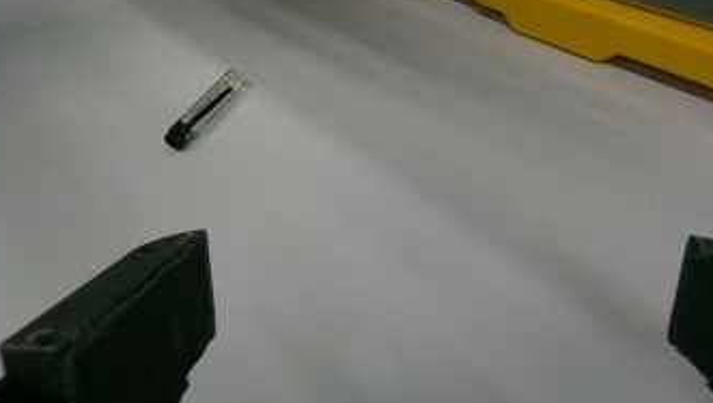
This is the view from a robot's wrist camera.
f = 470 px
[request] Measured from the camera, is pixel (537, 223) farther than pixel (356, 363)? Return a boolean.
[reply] true
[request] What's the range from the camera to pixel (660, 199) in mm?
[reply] It's 164 millimetres away.
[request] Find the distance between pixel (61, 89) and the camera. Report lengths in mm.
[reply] I'd say 270 millimetres.
